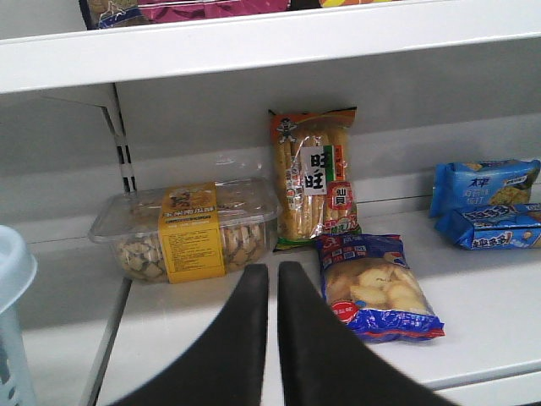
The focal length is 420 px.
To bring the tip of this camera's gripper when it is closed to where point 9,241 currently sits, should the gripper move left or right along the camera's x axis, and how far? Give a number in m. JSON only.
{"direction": "left", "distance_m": 0.149}

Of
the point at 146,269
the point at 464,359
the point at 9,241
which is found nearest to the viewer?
the point at 9,241

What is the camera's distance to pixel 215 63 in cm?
25.2

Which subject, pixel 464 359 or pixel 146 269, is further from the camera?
pixel 146 269

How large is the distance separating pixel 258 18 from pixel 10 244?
0.195 metres

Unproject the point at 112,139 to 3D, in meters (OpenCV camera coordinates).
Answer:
(-0.236, -0.075, 0.615)

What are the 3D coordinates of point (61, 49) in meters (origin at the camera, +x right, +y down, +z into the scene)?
(-0.123, -0.083, 0.244)

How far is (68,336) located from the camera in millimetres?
472

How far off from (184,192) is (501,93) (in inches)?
20.70

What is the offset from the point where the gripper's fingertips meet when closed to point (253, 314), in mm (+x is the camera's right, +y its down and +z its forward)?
(-4, -4, -34)

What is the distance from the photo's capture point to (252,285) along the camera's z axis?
0.325 feet

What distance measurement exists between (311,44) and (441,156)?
1.657 ft

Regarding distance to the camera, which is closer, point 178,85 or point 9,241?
point 9,241

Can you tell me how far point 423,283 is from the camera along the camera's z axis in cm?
50.8

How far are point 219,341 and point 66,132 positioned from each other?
610 millimetres

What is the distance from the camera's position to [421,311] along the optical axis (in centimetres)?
41.3

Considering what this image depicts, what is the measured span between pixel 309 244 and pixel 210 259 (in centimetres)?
15.2

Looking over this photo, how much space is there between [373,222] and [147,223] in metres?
0.356

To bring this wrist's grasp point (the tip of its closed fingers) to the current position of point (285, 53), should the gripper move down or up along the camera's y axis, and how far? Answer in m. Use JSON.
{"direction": "up", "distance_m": 0.114}

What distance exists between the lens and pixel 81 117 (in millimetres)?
598

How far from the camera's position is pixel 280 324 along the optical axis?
0.099 m

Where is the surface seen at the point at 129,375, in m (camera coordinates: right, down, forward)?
(-0.137, 0.178, 0.402)

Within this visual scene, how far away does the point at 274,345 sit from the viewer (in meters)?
0.428

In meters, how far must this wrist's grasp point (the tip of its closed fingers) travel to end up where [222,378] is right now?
0.057

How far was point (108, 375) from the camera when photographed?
1.326ft

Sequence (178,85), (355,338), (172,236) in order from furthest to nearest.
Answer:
(178,85) > (172,236) > (355,338)

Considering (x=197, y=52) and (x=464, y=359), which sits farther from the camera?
(x=464, y=359)
